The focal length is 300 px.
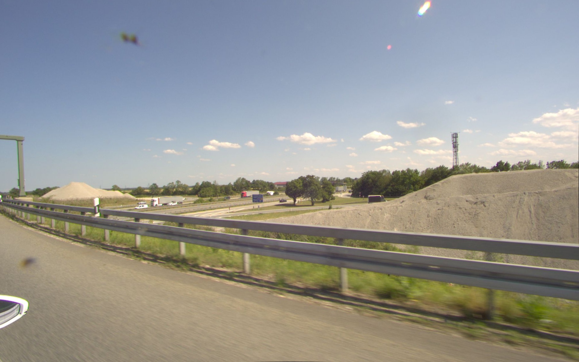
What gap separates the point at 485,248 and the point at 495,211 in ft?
16.5

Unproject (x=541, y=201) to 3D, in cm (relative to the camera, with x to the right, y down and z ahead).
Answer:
(2410, 137, 2832)

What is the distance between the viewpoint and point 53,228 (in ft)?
40.6

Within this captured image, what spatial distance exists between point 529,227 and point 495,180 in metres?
14.0

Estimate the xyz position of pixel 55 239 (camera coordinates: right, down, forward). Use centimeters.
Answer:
(-741, 163, 936)

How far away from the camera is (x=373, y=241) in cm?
3234

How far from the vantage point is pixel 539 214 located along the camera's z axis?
27380mm

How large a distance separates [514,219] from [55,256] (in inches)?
1354

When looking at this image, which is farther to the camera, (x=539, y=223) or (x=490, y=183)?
(x=490, y=183)

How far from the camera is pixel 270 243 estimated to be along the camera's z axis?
36266mm

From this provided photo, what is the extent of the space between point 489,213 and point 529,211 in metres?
3.14

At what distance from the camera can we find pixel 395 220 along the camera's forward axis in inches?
1407

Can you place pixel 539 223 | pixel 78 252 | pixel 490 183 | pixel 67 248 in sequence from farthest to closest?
pixel 490 183
pixel 539 223
pixel 67 248
pixel 78 252

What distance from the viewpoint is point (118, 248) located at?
8.25 m

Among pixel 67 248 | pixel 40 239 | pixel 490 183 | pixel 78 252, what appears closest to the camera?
pixel 78 252

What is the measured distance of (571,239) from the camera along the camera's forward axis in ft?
78.9

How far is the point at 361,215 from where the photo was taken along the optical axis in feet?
128

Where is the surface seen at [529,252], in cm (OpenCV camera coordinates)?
(2026, 533, 2501)

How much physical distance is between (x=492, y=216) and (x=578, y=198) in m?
6.71

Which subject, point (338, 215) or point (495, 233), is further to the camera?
point (338, 215)

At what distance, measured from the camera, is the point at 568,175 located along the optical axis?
35720 mm

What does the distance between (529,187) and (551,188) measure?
2.01 metres

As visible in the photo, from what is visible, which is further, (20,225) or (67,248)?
(20,225)
